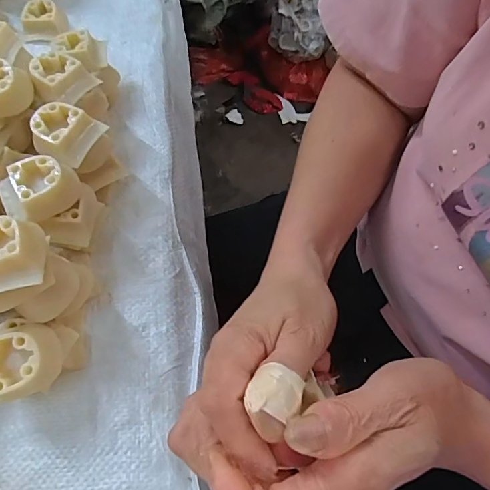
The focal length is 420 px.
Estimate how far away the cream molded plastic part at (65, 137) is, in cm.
27.8
